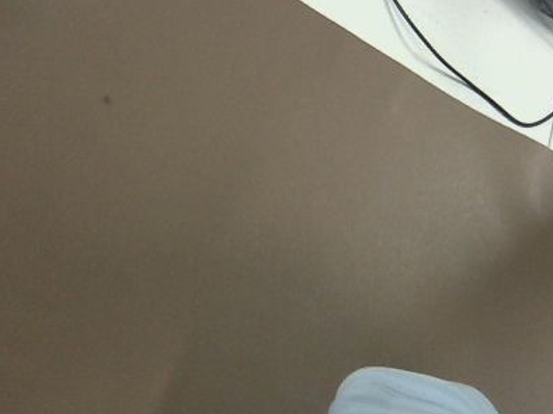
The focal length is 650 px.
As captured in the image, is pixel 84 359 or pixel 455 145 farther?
pixel 455 145

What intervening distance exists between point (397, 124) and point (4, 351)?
0.21m

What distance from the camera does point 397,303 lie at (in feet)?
0.96

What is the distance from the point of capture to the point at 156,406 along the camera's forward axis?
0.24m

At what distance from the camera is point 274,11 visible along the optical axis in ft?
1.13

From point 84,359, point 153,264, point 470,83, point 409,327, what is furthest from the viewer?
point 470,83

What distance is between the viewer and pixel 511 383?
0.971 feet

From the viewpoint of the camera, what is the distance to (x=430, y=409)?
0.21 metres

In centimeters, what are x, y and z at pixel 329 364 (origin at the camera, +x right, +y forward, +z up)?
(2.2, 27.0, -6.5)

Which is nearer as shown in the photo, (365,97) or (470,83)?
(365,97)

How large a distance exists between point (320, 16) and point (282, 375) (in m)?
0.20

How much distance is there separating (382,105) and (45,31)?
0.17 metres

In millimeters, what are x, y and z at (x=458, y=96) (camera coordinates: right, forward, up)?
(149, 523, 91)

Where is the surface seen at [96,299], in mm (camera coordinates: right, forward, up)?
(-67, 250, -34)

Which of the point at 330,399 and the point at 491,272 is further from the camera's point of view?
the point at 491,272

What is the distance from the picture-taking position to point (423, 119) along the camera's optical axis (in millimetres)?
348

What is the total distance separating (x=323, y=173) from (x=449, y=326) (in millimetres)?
92

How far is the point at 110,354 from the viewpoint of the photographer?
0.24 m

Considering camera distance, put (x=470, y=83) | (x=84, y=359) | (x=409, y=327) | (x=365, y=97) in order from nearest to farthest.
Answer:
(x=84, y=359), (x=409, y=327), (x=365, y=97), (x=470, y=83)

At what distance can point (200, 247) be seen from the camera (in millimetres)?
273

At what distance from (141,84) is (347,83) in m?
0.11

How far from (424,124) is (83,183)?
0.18m

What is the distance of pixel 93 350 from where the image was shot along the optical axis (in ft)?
0.80
